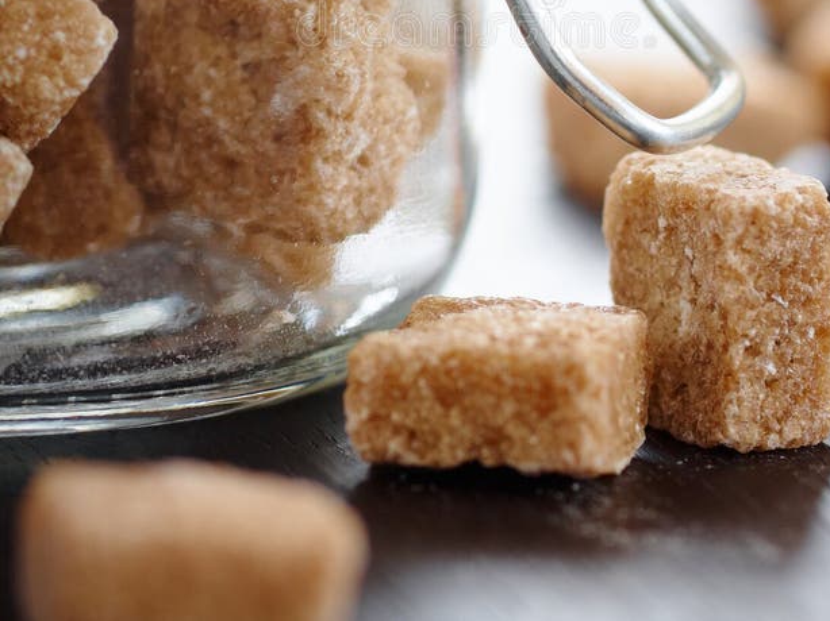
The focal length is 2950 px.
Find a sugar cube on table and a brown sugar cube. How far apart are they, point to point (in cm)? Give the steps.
Sugar cube on table: pixel (729, 296), depth ≈ 19.0 cm
Brown sugar cube: pixel (271, 84), depth ≈ 18.9 cm
Offset across the image ≈ 3.2 cm
Depth offset = 19.0 - 18.9 = 0.1 cm
Straight-line distance = √(offset across the image² + depth offset²) = √(3.2² + 0.1²) = 3.2 cm
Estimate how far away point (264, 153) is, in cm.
19.0
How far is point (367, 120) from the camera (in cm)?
19.3
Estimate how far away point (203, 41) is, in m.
0.190
